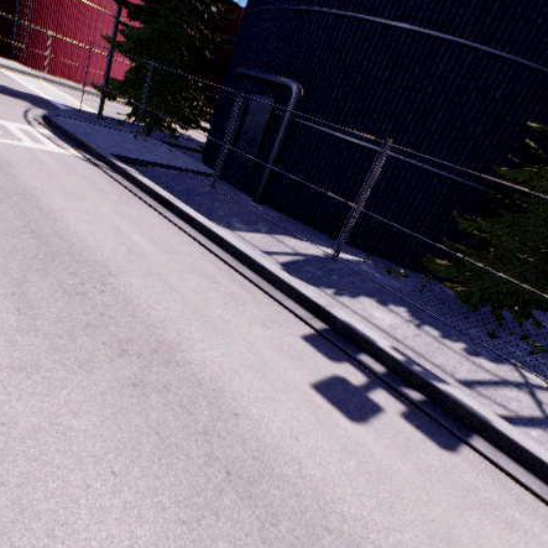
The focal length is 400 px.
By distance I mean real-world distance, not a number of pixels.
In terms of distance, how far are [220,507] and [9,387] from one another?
6.85 ft

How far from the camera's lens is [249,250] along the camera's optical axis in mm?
8309

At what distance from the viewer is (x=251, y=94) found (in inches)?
585

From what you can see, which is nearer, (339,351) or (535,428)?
(339,351)

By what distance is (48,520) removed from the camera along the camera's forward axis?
2.41 m

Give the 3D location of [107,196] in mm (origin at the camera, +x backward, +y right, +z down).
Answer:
(-9041, -3956, -1820)

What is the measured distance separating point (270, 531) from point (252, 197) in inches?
498

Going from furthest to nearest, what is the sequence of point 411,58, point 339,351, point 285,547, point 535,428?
1. point 411,58
2. point 535,428
3. point 339,351
4. point 285,547

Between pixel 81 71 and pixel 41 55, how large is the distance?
3.22 meters

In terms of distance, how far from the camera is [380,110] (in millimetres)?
12212

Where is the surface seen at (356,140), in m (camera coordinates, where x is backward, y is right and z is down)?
(-12.57, 2.44, -4.02)

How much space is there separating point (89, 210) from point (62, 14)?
32948 millimetres

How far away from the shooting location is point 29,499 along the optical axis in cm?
247

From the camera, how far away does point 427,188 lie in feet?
40.7

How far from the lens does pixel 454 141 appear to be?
39.2 ft

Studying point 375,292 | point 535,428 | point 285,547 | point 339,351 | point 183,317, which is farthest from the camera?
point 375,292

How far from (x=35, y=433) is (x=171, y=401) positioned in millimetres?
1269

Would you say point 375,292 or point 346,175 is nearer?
point 375,292

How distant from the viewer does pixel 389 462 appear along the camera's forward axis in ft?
14.3

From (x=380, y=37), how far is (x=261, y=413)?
1163cm

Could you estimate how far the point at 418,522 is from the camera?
373 cm

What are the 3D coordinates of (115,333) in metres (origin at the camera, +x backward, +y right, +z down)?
(-4.49, -1.89, 0.71)

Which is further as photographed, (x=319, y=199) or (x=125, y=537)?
(x=319, y=199)
